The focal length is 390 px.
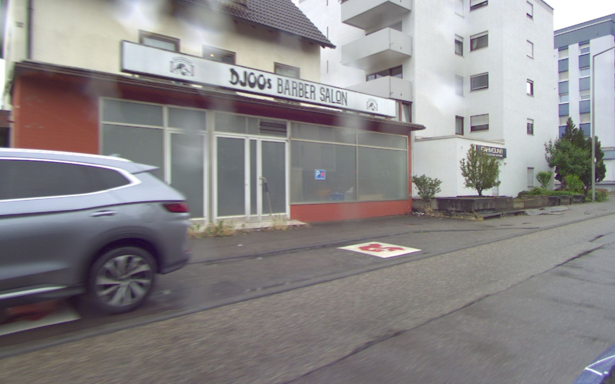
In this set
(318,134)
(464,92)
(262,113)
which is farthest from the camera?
(464,92)

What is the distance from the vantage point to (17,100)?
22.6ft

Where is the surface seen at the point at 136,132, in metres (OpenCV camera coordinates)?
(-3.84, -1.29, 8.43)

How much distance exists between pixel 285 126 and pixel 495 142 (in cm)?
1833

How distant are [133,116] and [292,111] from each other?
448 centimetres

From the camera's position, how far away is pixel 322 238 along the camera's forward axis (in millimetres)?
8813

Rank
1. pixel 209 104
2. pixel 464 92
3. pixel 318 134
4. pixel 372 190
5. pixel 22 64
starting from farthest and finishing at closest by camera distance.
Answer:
pixel 464 92
pixel 372 190
pixel 318 134
pixel 209 104
pixel 22 64

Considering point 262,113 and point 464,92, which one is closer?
point 262,113

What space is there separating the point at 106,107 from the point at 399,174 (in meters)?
10.6

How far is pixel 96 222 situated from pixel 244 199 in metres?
6.48

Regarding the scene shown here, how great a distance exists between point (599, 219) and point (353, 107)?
369 inches

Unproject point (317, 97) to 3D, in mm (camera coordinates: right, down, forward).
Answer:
(282, -2649, 11175)

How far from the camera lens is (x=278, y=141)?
436 inches

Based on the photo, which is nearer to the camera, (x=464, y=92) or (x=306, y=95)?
(x=306, y=95)

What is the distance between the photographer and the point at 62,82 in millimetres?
7459

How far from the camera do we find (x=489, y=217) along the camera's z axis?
1356cm

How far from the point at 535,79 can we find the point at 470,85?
547 centimetres

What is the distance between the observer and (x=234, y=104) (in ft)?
33.1

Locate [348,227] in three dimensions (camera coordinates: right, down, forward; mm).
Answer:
(1125, 914, 10659)

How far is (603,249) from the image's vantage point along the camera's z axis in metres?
8.37

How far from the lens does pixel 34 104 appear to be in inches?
282

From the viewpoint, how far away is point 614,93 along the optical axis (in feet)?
154

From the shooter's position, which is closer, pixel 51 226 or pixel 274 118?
pixel 51 226
